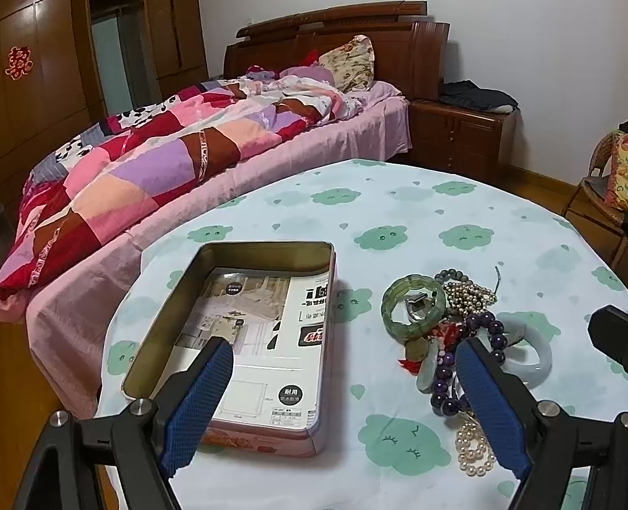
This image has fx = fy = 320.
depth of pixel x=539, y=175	1548 mm
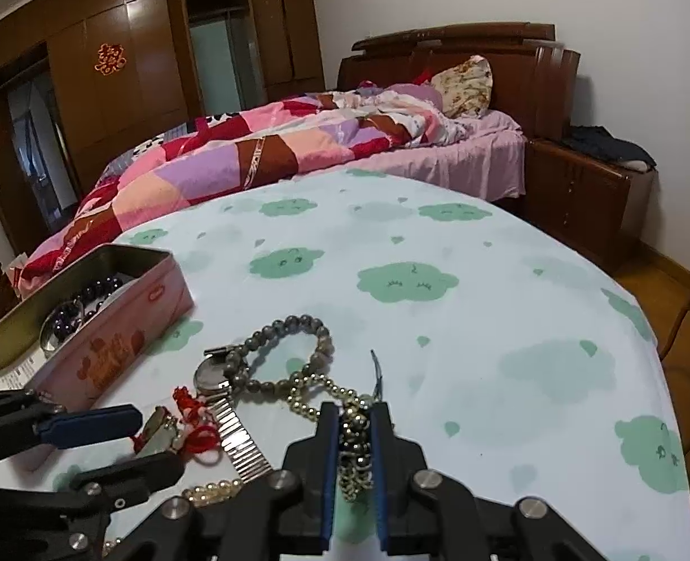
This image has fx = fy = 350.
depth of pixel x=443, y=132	1220 mm
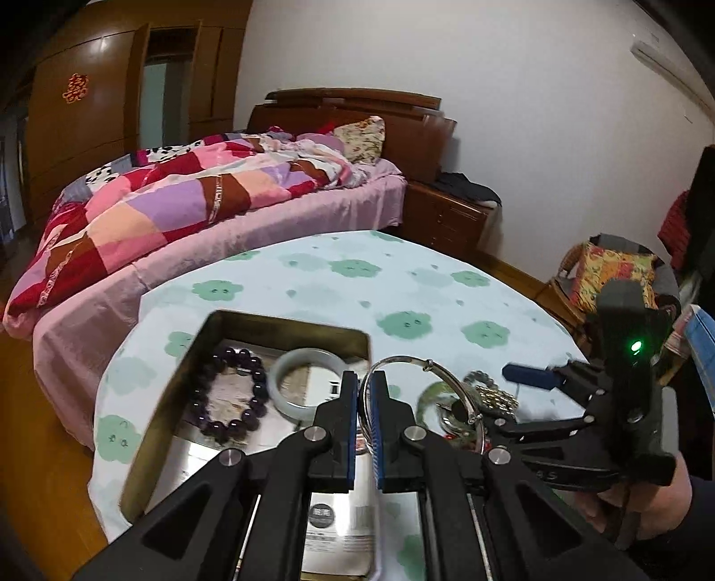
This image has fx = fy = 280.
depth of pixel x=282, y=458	66 mm
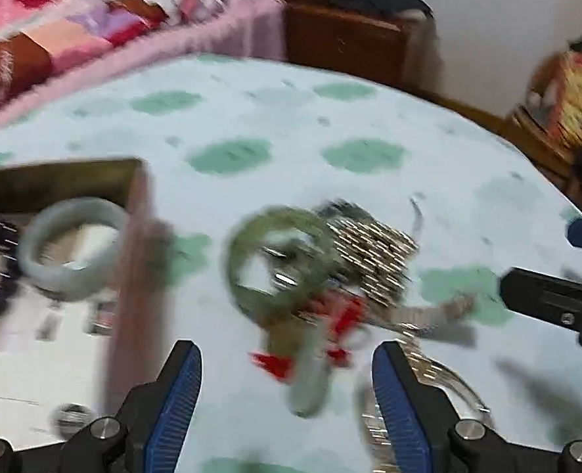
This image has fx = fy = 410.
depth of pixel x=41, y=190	230 mm
